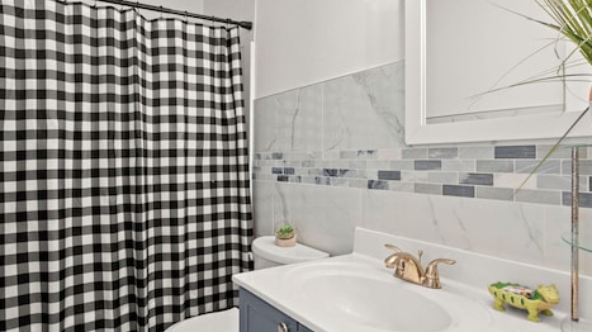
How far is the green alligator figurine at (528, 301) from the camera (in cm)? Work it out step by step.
Edges: (490, 295), (559, 299)
Physical size ≈ 16.2 cm
Apparent size = √((559 − 490)² + (299 − 295)²) = 69 px
Focal length ≈ 380 px
Depth = focal length × physical size / apparent size = 380 × 16.2 / 69 = 89.2 cm
